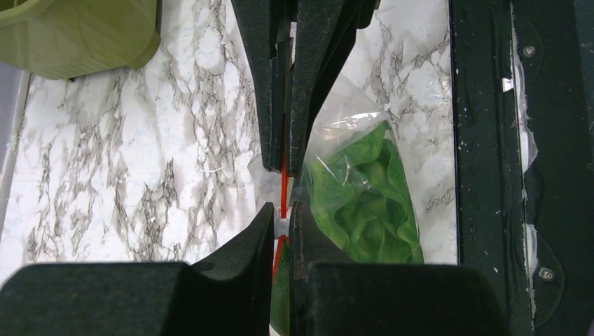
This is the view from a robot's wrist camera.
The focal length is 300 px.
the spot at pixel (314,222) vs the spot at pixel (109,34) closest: the spot at pixel (314,222)
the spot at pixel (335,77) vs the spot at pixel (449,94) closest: the spot at pixel (335,77)
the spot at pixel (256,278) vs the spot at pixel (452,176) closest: the spot at pixel (256,278)
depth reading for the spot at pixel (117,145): 47.4 centimetres
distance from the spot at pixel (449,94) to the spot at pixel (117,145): 48.0 centimetres
